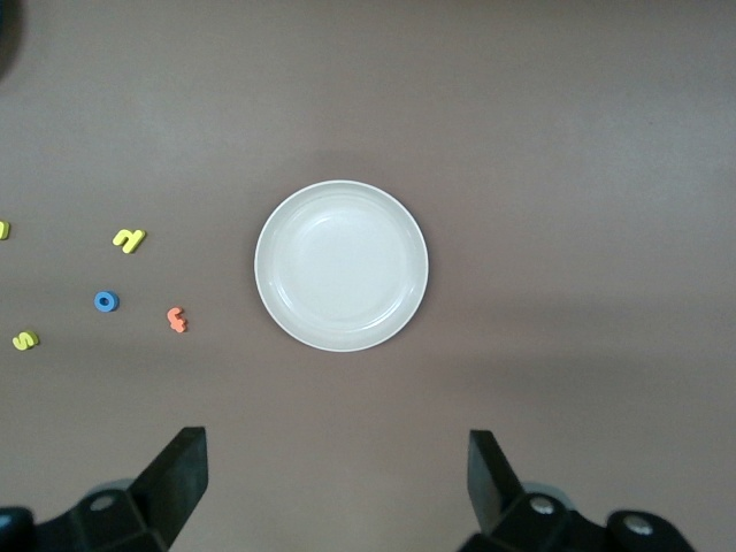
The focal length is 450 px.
(1) does the camera sit more than 0.79 m from the beige plate at <339, 265>
Return a boolean.
Solution: False
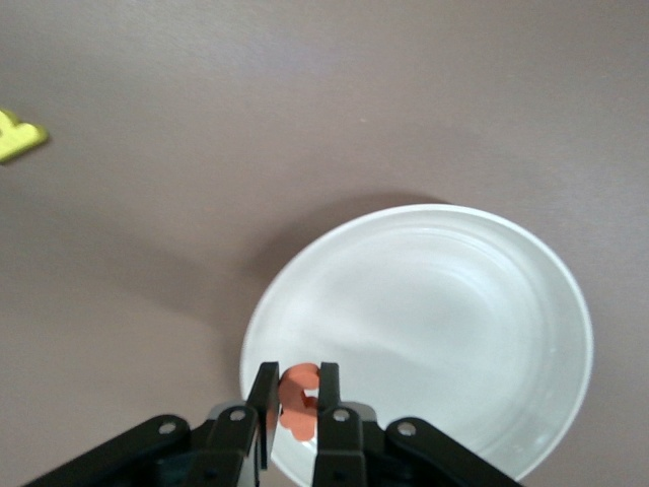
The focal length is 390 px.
(2) does the camera sit more than 0.6 m from the beige plate at <456, 305>
Return a boolean.
Solution: False
